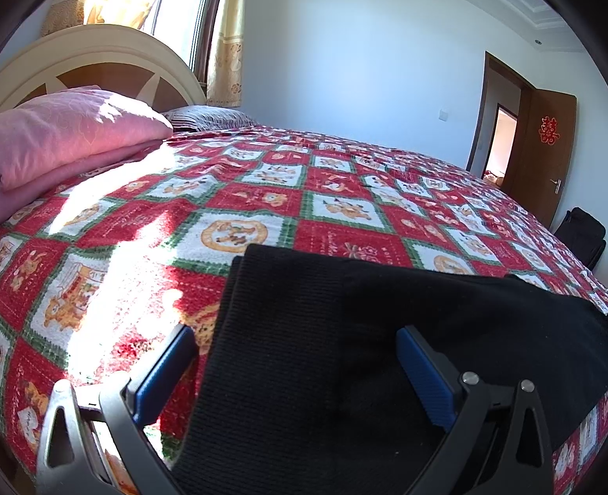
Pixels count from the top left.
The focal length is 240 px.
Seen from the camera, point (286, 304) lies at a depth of 10.4 centimetres.
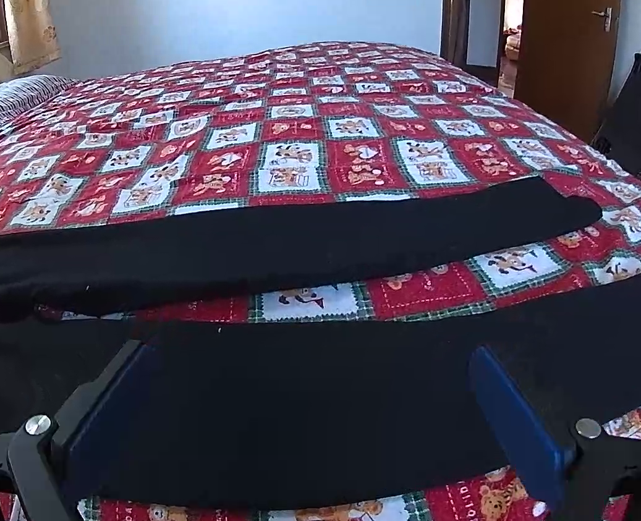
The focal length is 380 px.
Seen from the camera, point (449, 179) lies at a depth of 46.8 centimetres.
